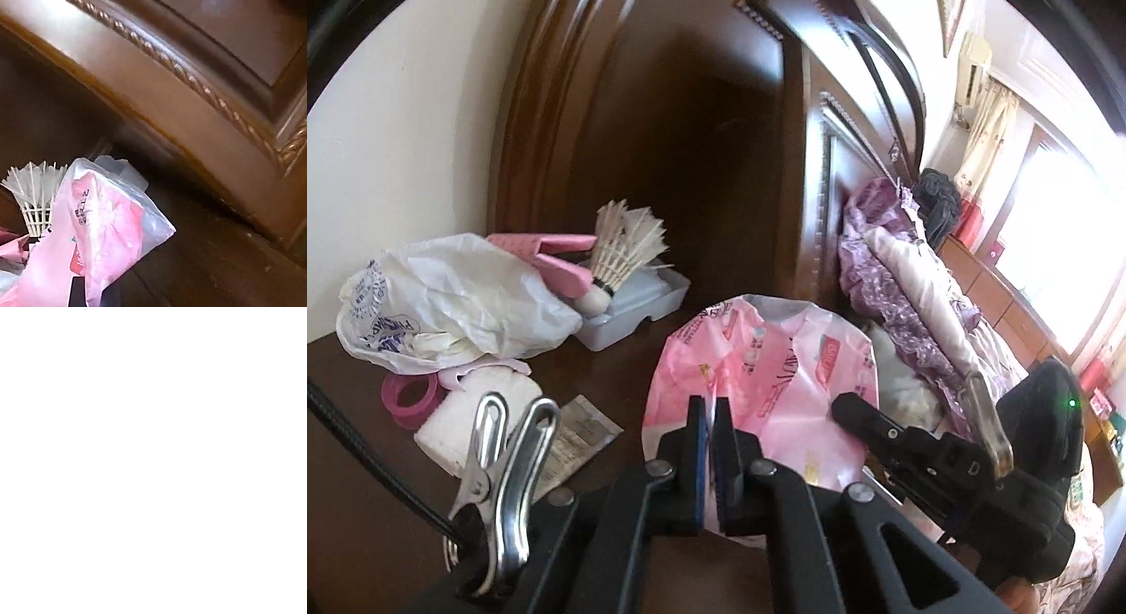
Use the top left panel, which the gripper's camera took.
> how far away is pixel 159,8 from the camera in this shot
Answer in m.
That's 0.208 m.
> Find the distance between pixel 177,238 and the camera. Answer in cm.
Roughly 23.0 cm from the viewpoint.
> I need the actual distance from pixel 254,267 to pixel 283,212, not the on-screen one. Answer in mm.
The distance is about 49 mm.
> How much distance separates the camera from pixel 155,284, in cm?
About 21.3 cm.
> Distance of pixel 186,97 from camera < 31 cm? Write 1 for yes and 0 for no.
1
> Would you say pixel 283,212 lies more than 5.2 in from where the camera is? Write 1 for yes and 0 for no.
1
